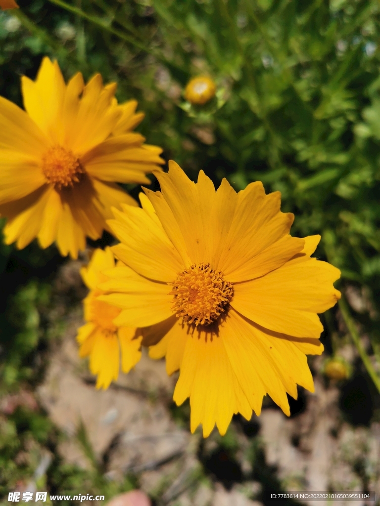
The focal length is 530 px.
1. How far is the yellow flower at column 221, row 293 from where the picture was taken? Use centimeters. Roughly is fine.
Depth: 11 centimeters.
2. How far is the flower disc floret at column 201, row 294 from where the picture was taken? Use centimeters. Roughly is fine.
Depth: 10 centimeters.
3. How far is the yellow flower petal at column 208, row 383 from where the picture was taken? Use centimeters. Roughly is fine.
Depth: 11 centimeters.
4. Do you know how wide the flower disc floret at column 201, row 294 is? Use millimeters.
Around 12 millimeters, I'd say.
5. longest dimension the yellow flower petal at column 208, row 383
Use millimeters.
Roughly 21 millimeters.
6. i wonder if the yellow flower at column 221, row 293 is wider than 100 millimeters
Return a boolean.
False
